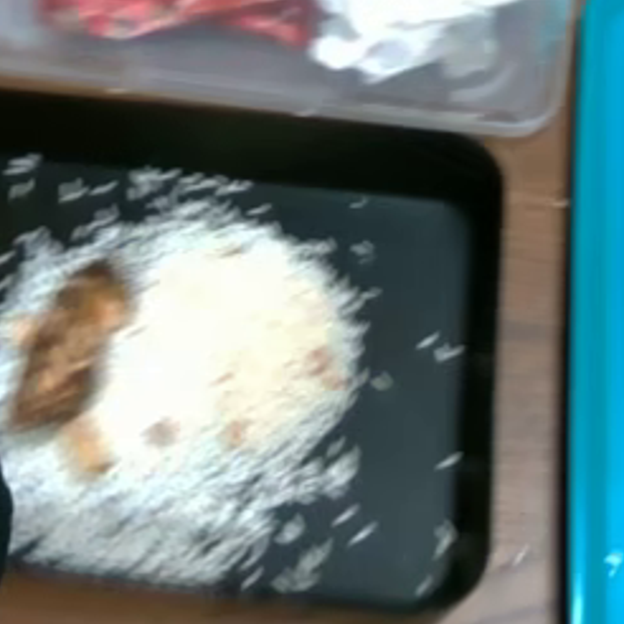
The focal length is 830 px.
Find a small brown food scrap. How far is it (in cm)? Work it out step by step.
Pixel: (67, 333)
Edge pixels: (21, 428), (102, 261)
Apparent size = sqrt((102 - 21)^2 + (428 - 261)^2) = 186 px
True size ≈ 6.9 cm
Depth = focal length * true size / apparent size = 830 * 6.9 / 186 = 30.8 cm
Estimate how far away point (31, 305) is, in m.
0.34
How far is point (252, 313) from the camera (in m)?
0.34
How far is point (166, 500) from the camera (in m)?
0.30
